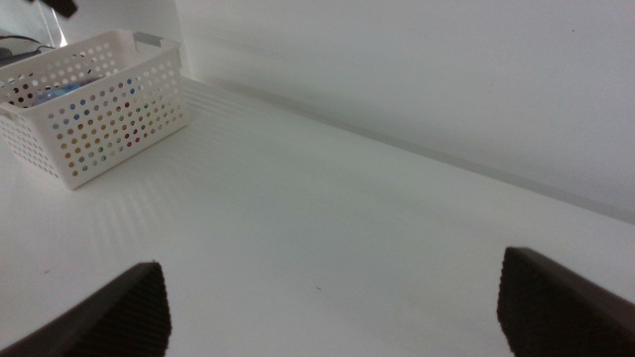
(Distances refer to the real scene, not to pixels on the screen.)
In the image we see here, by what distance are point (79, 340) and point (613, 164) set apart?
65.8 cm

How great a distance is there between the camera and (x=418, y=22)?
0.632 metres

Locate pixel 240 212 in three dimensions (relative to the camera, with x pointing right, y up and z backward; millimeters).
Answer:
(-94, -43, -608)

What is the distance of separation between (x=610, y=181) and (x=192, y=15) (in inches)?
30.28

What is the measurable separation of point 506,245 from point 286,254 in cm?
26.5

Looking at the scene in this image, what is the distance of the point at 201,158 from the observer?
0.716m

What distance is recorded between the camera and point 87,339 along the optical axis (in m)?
0.084

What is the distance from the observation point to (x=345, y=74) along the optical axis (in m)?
0.754

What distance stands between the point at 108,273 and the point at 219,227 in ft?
0.457

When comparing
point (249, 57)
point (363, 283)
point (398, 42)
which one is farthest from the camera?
point (249, 57)

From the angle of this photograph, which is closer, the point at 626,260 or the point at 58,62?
the point at 626,260

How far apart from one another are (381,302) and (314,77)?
448 millimetres

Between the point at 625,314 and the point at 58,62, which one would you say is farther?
the point at 58,62

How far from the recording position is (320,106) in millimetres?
823

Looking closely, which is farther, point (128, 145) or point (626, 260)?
point (128, 145)

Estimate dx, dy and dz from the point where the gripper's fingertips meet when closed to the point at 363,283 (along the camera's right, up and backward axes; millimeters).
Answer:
(53, -84, -390)

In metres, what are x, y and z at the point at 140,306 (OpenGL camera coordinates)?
(-0.039, -0.029, -0.104)

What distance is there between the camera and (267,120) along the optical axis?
0.816 meters

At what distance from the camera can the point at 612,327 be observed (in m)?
0.076

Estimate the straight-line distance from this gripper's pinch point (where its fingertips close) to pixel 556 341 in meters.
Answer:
0.051

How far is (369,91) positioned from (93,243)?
18.43 inches

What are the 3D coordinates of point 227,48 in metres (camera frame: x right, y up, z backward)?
(-0.162, 0.261, -0.882)

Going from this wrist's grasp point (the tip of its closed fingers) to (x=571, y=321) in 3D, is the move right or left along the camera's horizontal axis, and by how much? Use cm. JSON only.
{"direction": "right", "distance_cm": 4.4}

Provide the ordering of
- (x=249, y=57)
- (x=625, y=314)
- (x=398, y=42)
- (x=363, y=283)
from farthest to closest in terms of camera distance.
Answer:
(x=249, y=57) → (x=398, y=42) → (x=363, y=283) → (x=625, y=314)

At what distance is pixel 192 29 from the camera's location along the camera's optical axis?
2.995 ft

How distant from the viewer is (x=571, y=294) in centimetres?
8.9

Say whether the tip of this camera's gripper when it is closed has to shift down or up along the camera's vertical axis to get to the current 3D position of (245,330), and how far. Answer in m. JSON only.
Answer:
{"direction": "down", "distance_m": 0.121}
